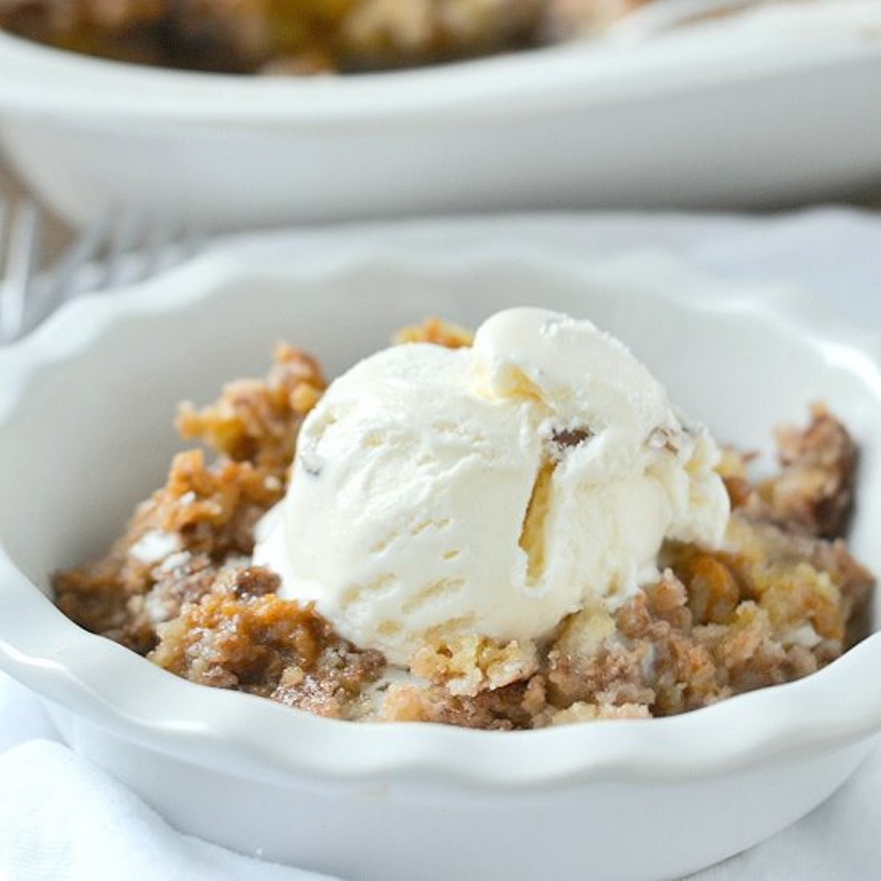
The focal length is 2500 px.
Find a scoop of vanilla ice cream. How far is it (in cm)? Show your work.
Pixel: (489, 486)
Edges: (258, 547), (707, 434)
Apparent span = √((707 - 258)² + (547 - 434)²) = 463 px
Actual span ≈ 6.4 cm
Distance = focal length × actual span / apparent span = 2500 × 6.4 / 463 = 34.6 cm
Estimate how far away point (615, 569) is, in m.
0.346
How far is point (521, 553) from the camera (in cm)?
34.1
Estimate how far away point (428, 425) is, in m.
0.346
